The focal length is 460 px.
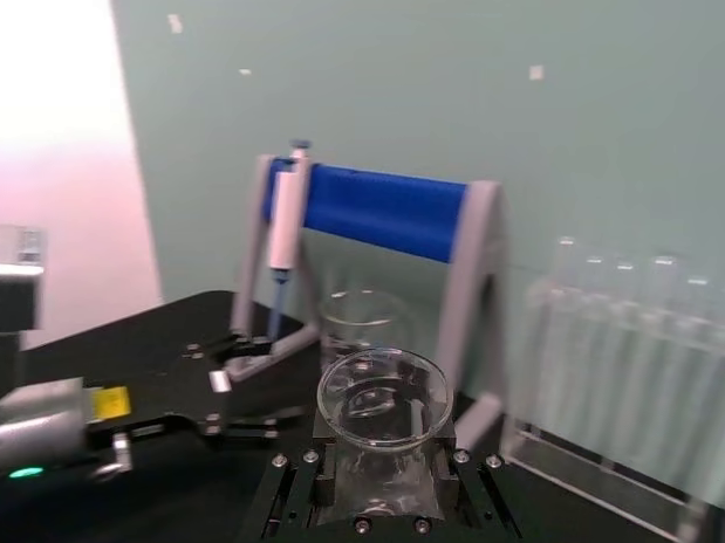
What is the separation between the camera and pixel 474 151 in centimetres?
46.8

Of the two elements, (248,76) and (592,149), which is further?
(248,76)

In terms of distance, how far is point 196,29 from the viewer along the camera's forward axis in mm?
704

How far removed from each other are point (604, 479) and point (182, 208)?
2.619 ft

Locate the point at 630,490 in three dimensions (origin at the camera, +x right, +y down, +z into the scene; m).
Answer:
(0.244, 0.200, 0.415)

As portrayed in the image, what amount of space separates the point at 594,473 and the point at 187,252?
0.779 meters

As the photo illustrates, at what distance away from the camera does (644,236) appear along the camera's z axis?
38.7 centimetres

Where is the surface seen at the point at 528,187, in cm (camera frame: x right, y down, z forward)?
(15.9, -8.0, 44.2)

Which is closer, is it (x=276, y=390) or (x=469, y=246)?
(x=469, y=246)

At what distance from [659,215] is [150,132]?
856 mm

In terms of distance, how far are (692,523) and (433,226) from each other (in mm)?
333

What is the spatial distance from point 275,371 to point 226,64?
45.2 cm

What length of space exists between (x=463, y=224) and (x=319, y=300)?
35.8 centimetres

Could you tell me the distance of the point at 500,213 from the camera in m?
0.390

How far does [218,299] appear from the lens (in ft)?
2.588

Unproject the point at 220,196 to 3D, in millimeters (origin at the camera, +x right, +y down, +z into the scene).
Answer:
(-241, -129, 786)

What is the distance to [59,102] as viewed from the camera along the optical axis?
2.681ft

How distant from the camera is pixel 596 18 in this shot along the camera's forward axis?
14.47 inches

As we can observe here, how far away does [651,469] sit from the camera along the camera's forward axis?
435 mm

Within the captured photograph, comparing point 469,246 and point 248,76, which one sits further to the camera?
point 248,76

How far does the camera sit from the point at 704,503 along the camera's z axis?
406 millimetres
